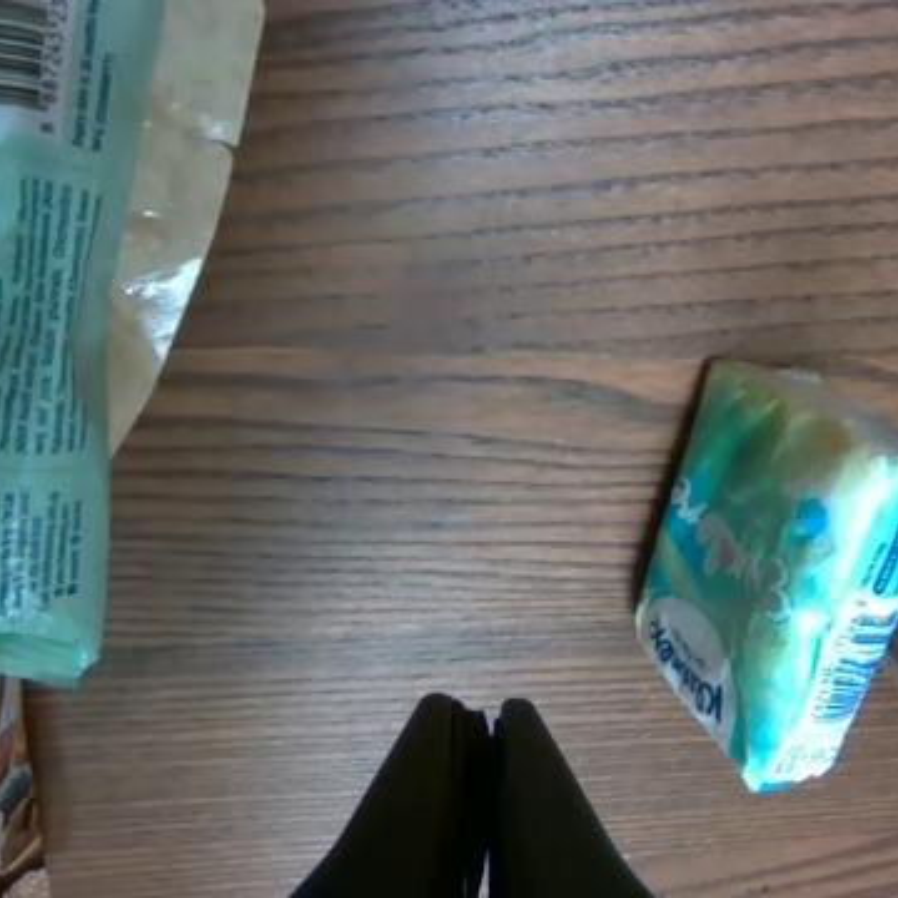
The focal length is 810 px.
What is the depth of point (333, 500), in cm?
18.0
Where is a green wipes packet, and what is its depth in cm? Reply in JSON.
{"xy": [816, 490], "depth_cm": 14.4}
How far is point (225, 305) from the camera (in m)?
0.158
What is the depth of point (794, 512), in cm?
14.8
